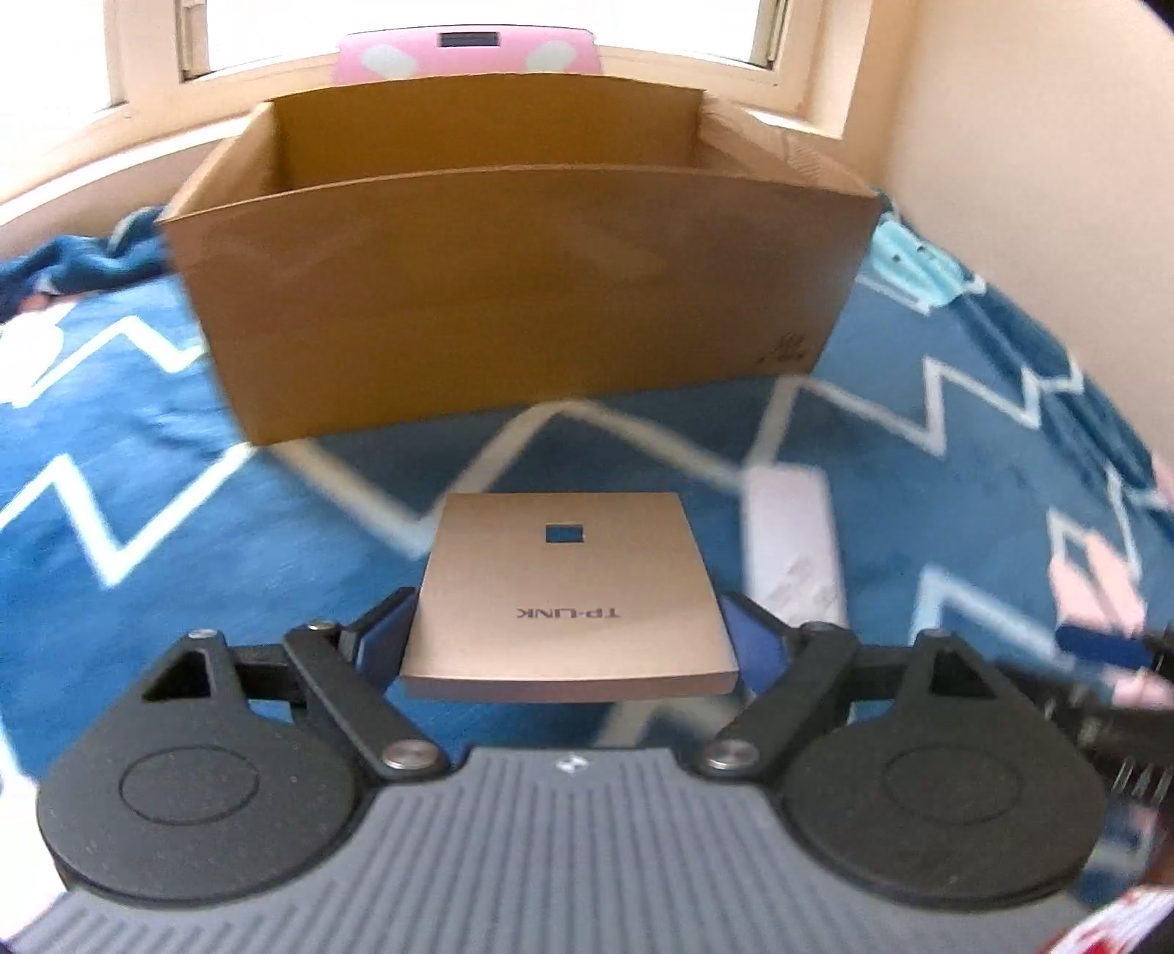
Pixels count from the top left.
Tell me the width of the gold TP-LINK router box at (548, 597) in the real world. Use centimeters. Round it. I'd estimate 8 cm.
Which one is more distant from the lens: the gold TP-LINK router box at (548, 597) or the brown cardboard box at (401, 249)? The brown cardboard box.
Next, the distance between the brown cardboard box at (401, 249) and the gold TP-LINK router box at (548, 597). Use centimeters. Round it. It's about 14 cm.
